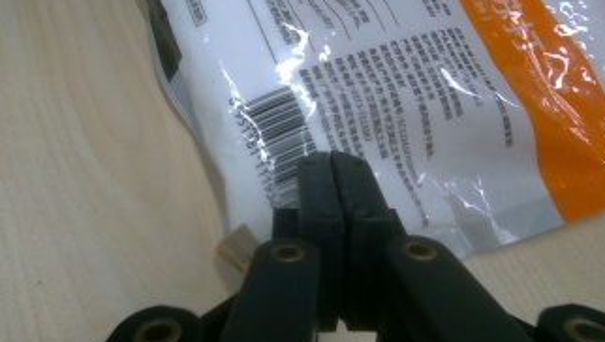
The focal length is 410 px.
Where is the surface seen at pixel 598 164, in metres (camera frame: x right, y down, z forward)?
(0.099, -0.002, 0.138)

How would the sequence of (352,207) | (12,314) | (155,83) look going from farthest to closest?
1. (155,83)
2. (12,314)
3. (352,207)

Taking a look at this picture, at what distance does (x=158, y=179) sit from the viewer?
0.136 meters

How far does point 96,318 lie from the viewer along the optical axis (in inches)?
4.79

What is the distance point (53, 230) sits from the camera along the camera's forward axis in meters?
0.129

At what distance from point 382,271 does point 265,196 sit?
0.126 ft

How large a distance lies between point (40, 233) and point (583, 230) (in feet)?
0.575

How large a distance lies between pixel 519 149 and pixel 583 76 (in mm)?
41

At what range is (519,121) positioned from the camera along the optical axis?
13.7 centimetres

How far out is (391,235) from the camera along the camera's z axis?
78 millimetres

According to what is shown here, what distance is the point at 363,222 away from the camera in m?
0.076

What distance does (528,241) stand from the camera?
0.133 meters

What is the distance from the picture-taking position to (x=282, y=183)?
10.5cm

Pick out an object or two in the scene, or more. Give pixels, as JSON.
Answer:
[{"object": "glossy white-and-orange plastic packet", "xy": [421, 53]}]

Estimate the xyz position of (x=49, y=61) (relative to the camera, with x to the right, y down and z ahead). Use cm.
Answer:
(-9.5, -4.1, 14.9)

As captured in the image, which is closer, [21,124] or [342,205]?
[342,205]

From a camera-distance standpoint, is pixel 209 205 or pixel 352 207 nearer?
pixel 352 207

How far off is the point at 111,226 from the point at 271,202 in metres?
0.062
